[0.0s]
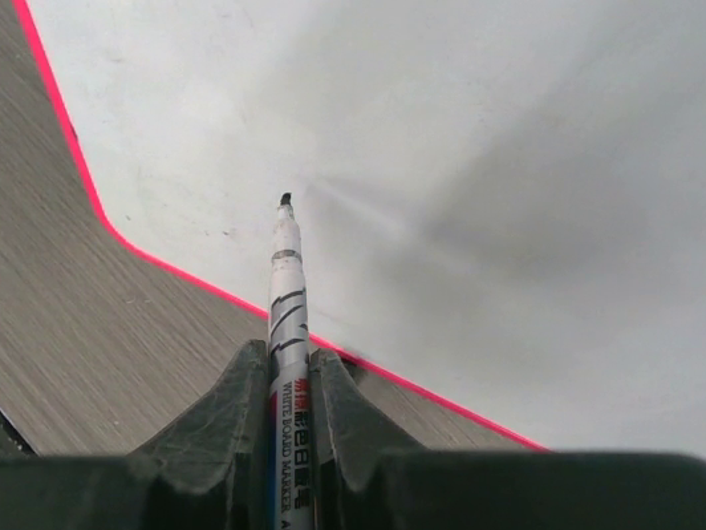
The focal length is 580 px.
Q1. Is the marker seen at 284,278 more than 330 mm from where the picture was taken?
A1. No

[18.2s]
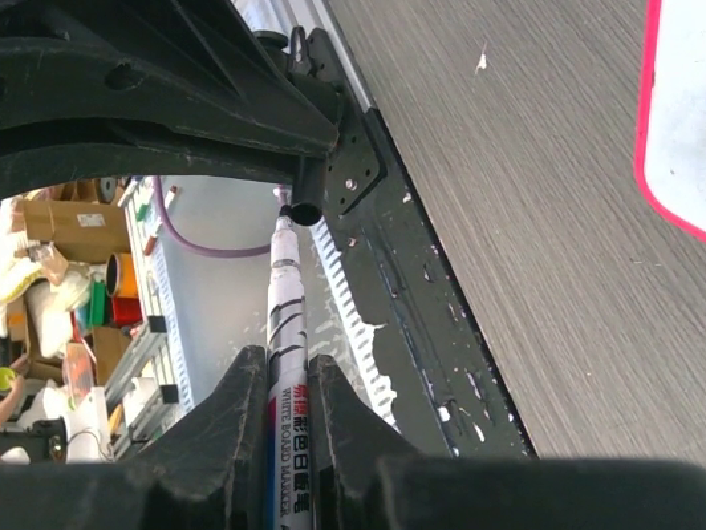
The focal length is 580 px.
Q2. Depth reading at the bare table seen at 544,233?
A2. Approx. 393 mm

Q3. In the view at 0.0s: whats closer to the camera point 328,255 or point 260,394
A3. Point 260,394

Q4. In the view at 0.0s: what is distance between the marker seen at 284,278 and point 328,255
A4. Approx. 72 mm

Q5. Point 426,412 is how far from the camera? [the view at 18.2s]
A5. Approx. 454 mm

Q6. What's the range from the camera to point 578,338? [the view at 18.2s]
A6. Approx. 369 mm

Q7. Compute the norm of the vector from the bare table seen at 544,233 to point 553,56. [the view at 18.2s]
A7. Approx. 117 mm

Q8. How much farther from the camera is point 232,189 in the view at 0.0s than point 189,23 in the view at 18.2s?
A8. 54 mm

